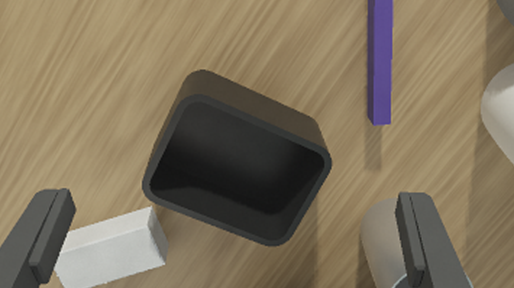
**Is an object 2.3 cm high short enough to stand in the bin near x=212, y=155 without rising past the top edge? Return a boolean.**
True

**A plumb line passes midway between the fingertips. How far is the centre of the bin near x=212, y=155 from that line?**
8.1 cm

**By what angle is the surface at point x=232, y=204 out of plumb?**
0°

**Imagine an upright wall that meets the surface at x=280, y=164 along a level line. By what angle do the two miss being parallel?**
90°

